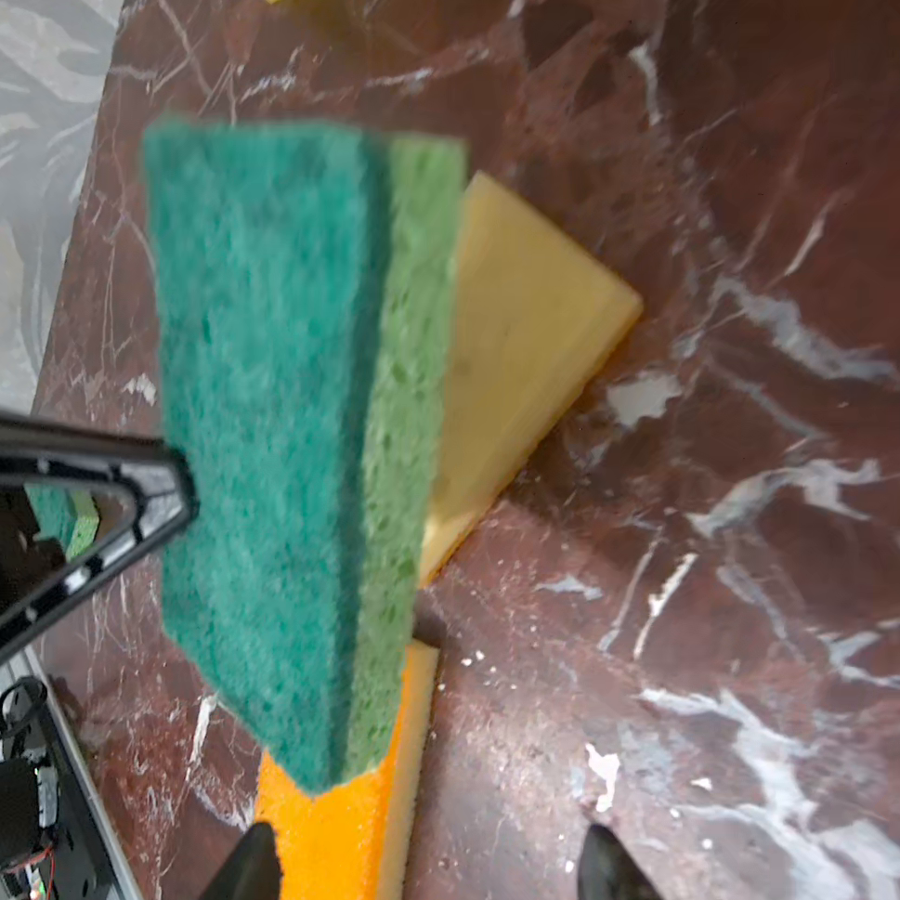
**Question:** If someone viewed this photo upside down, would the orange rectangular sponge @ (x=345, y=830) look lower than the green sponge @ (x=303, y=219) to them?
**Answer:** no

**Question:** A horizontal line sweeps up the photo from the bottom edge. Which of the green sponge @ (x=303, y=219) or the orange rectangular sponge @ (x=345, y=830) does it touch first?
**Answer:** the orange rectangular sponge

